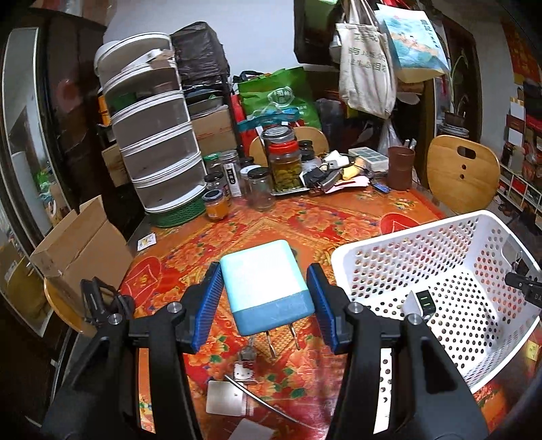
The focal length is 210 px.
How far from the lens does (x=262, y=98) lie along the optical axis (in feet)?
3.194

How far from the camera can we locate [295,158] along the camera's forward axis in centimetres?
58.0

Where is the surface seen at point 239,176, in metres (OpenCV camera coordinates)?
(-0.076, -0.112, 0.624)

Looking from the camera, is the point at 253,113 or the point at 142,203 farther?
the point at 253,113

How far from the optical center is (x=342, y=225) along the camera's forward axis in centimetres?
45.2

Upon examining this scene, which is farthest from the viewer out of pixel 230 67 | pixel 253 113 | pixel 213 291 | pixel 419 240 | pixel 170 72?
pixel 230 67

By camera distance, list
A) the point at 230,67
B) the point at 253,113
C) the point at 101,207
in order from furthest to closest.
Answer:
the point at 230,67
the point at 253,113
the point at 101,207

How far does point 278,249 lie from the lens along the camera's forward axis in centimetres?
11.2

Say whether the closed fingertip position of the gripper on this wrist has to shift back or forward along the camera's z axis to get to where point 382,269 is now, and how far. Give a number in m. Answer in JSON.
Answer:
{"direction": "forward", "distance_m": 0.110}

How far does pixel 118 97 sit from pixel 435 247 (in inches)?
31.24

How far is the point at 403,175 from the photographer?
19.61 inches

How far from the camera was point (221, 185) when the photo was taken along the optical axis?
589 mm

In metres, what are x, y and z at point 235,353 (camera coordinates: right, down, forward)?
(-0.043, 0.207, 0.254)

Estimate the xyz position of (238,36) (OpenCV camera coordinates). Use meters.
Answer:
(-0.167, -1.152, 0.977)

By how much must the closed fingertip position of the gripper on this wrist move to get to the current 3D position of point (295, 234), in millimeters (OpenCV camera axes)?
(68, 13, 331)

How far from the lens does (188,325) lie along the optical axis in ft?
0.212

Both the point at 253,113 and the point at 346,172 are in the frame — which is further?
the point at 253,113

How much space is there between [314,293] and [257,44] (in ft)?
4.828

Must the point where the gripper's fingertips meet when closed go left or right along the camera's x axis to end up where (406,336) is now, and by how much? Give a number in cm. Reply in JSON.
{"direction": "right", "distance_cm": 5.1}

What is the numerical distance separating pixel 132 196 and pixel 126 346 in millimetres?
1221

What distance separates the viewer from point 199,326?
0.066m

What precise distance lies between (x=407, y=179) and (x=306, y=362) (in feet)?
1.797

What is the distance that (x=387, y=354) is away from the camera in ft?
0.614

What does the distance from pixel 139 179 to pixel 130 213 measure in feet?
2.386

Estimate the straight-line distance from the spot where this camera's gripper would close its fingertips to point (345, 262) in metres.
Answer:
0.130

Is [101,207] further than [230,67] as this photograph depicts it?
No

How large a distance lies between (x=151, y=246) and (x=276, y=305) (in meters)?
0.549
